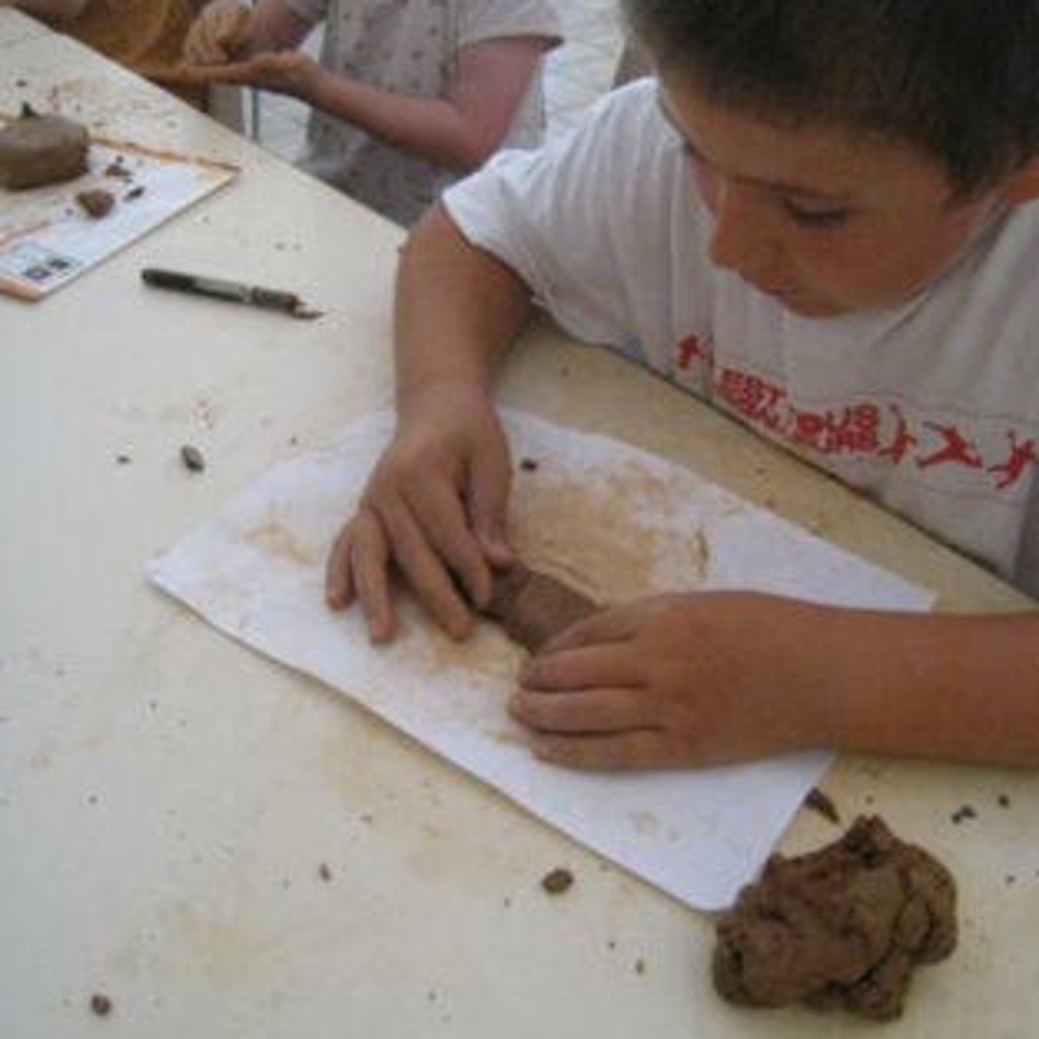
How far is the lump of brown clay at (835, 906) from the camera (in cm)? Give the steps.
Edge pixels: (716, 926), (958, 924)
True size ≈ 10.3 cm
Apparent size = √((958 − 716)² + (926 − 924)²) = 242 px
Focal length ≈ 1170 px
Distance = focal length × true size / apparent size = 1170 × 10.3 / 242 = 49.8 cm
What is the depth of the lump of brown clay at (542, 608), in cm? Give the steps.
Edge pixels: (496, 572), (580, 621)
True size ≈ 5.5 cm
Apparent size = √((580 − 496)² + (621 − 572)²) = 97 px
Distance = focal length × true size / apparent size = 1170 × 5.5 / 97 = 66.3 cm
